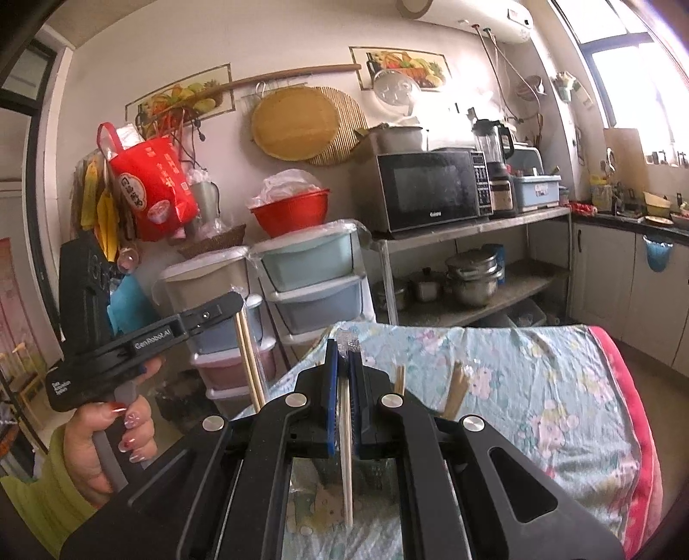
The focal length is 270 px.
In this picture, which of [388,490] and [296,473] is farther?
[296,473]

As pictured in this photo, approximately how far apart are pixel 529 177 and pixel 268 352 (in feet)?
4.469

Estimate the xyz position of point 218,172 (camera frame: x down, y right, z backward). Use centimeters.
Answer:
(-47.4, -52.8, -97.7)

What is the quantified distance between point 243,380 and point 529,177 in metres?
1.516

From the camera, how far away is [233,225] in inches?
33.36

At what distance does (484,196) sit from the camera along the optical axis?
2.893 feet

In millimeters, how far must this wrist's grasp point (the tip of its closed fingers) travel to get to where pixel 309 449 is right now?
65

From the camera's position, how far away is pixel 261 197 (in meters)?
0.821

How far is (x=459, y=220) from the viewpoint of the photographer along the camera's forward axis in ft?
2.878

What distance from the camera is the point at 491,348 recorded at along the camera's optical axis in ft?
1.695

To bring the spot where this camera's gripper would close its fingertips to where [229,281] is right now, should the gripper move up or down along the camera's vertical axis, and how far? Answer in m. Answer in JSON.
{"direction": "up", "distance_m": 0.041}

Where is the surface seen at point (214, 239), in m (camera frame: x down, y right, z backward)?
(-0.143, -0.416, -0.787)

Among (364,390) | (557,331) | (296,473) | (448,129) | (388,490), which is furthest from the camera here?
(448,129)

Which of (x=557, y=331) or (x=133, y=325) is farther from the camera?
(x=133, y=325)

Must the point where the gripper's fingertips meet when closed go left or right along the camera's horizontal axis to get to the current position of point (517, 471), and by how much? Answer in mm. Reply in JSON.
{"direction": "right", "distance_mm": 43}

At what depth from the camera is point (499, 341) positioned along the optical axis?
1.746ft

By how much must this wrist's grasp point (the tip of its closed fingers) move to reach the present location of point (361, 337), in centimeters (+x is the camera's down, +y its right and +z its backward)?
(11.0, 5.3, -57.8)

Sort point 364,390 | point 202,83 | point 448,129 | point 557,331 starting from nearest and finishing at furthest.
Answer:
point 364,390
point 557,331
point 202,83
point 448,129

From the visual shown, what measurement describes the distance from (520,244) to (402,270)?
0.881 meters

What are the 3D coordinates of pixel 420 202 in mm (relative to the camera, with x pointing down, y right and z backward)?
(-268, 260, -828)

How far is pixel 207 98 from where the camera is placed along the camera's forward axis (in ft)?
2.847

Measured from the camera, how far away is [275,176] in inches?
33.78

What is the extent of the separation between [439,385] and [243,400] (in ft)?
2.456

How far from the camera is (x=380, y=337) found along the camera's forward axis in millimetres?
690

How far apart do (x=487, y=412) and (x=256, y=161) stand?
114.8 cm

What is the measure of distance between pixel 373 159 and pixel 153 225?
847mm

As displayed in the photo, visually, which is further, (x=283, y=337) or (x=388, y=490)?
(x=283, y=337)
